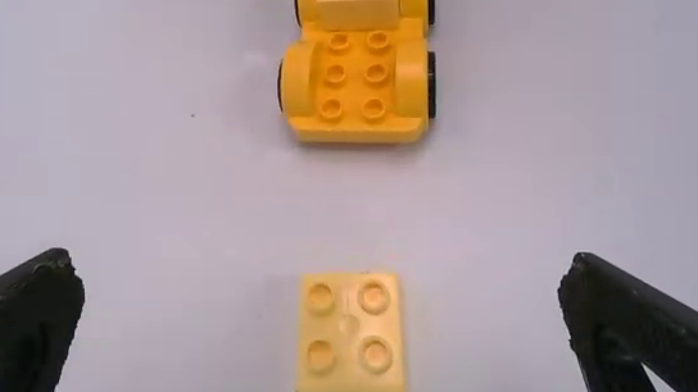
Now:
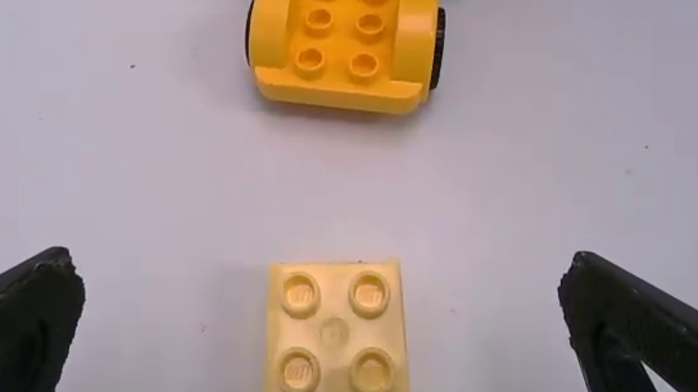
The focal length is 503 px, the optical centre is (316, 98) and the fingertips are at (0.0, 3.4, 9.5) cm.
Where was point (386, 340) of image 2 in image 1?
[387, 330]
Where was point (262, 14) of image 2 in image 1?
[289, 74]
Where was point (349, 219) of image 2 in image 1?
[364, 236]
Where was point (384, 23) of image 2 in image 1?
[386, 71]
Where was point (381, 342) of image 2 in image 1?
[383, 332]
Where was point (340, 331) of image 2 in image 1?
[351, 324]
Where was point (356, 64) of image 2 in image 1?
[367, 108]
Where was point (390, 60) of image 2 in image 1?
[394, 101]
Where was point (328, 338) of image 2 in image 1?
[342, 330]
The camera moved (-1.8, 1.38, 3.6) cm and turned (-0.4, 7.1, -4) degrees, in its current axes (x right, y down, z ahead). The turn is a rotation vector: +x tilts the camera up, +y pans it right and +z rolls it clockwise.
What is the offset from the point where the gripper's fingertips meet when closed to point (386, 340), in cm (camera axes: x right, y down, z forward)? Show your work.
In image 1: (387, 330)
Lens distortion: small
Corrected for the turn = (387, 330) rotated by (0.4, -7.1, 4) degrees = (308, 326)
Disparity in x = 308 - 386 = -78 px
Pixels from centre = 308 - 316 = -8 px
Depth = (focal length * move right - pixels from centre * move ahead) / disparity = (503 * (-1.8) - (-8) * 3.6) / (-78) = (-905.4 - (-28.8)) / (-78) = -876.6 / (-78) = 11.2 cm
Right of the camera = (x - centre x) * depth / focal length = (386 - 316) * 11.2 / 503 = 1.6 cm
Down from the camera = (y - centre y) * depth / focal length = (340 - 98) * 11.2 / 503 = 5.4 cm
Offset = (right, down, depth) - fingertips = (1.6, 5.4, 11.2) - (0.0, 3.4, 9.5) = (1.6, 2.0, 1.7) cm
Is that point where the fingertips would close? no
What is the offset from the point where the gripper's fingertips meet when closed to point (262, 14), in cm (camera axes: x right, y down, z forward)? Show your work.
In image 1: (289, 74)
Lens distortion: small
Corrected for the turn = (289, 74) rotated by (0.4, -7.1, 4) degrees = (228, 66)
Disparity in y = 66 - 14 = 52 px
Pixels from centre = 66 - 98 = -32 px
Depth = (focal length * move down - pixels from centre * move ahead) / disparity = (503 * 1.38 - (-32) * 3.6) / 52 = (694.14 - (-115.2)) / 52 = 809.34 / 52 = 15.6 cm
Right of the camera = (x - centre x) * depth / focal length = (262 - 316) * 15.6 / 503 = -1.7 cm
Down from the camera = (y - centre y) * depth / focal length = (14 - 98) * 15.6 / 503 = -2.6 cm
Offset = (right, down, depth) - fingertips = (-1.7, -2.6, 15.6) - (0.0, 3.4, 9.5) = (-1.7, -6.0, 6.1) cm
Is that point where the fingertips would close? no
